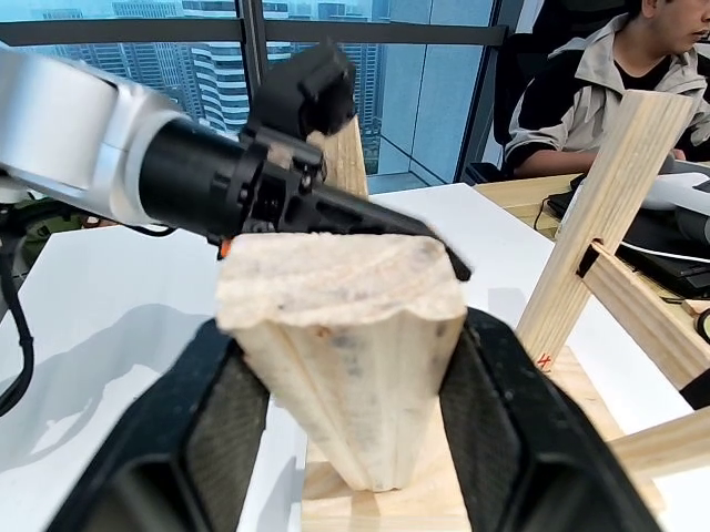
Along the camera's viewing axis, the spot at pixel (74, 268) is 0.419 metres out.
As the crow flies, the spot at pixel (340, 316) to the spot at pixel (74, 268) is 0.495 metres.
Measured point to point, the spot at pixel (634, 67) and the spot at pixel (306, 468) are 1.267 metres apart.
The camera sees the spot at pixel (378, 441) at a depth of 0.116 metres.
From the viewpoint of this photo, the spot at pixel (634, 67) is 0.904 metres away.
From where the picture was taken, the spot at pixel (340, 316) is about 0.066 metres away.
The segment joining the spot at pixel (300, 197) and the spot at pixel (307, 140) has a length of 0.043 metres.
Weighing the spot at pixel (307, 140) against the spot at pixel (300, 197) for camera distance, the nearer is the spot at pixel (300, 197).
